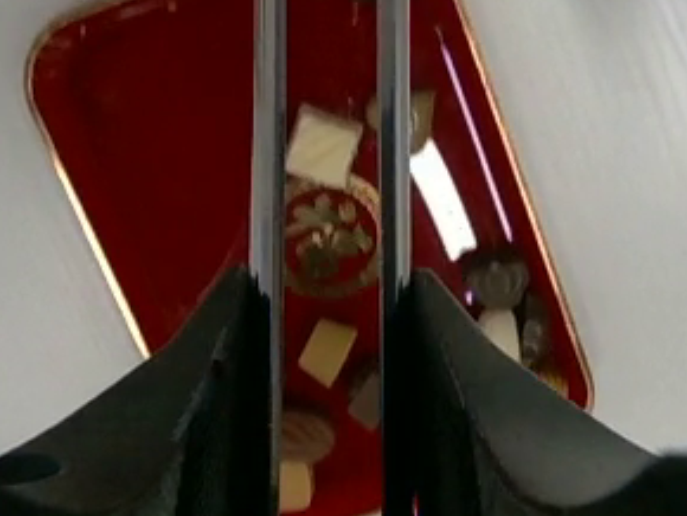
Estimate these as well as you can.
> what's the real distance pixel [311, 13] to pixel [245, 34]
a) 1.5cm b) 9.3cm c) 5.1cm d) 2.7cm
d
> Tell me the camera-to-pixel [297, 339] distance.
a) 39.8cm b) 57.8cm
a
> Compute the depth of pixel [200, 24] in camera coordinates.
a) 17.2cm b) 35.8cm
b
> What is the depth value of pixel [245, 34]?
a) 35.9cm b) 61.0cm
a
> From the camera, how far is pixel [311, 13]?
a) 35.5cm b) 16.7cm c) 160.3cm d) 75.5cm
a
